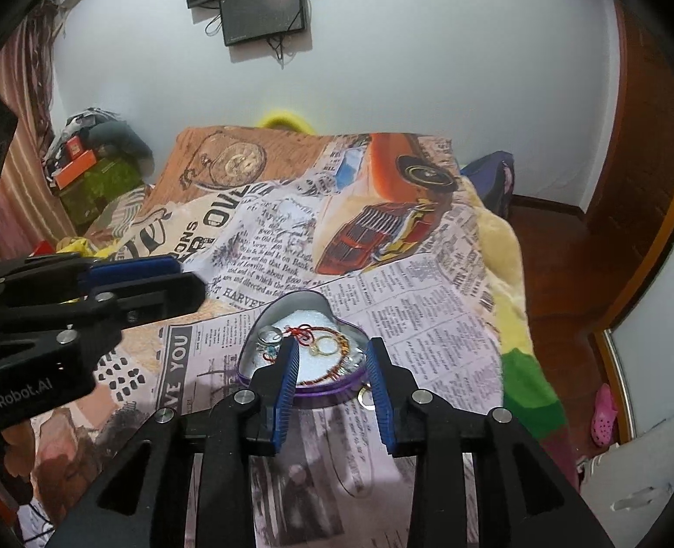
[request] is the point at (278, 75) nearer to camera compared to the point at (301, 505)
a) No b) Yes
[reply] a
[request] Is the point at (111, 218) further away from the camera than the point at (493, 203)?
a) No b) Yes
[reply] a
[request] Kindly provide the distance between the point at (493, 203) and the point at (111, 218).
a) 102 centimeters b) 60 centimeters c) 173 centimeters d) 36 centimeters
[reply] c
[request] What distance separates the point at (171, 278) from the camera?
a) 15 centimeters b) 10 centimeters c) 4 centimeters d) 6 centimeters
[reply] b
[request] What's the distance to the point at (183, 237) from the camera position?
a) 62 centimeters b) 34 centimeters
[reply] b
